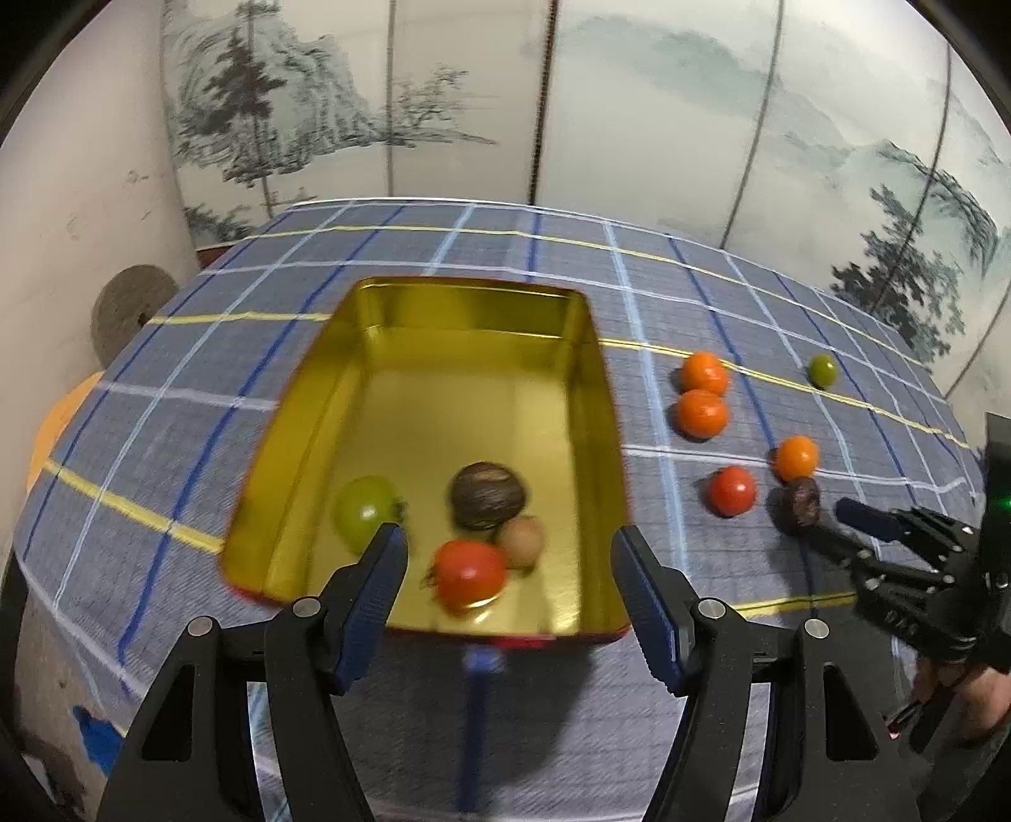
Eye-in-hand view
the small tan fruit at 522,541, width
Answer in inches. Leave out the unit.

0.9

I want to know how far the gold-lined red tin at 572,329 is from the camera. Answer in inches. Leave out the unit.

11.5

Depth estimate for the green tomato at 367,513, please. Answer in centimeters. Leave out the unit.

16.8

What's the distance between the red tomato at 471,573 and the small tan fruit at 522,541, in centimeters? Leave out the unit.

2.9

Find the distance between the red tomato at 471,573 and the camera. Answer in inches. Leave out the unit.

6.2

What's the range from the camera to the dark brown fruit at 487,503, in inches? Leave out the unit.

7.2

